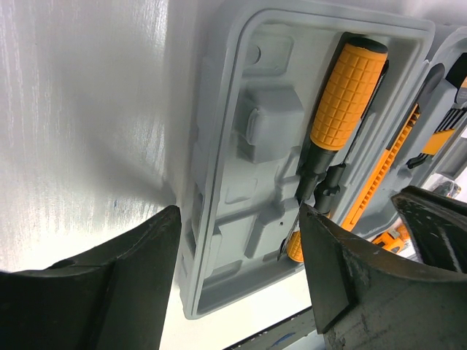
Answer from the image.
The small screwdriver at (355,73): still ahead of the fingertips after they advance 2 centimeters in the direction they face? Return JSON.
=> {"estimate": true}
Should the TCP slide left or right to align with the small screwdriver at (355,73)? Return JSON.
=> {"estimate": "right"}
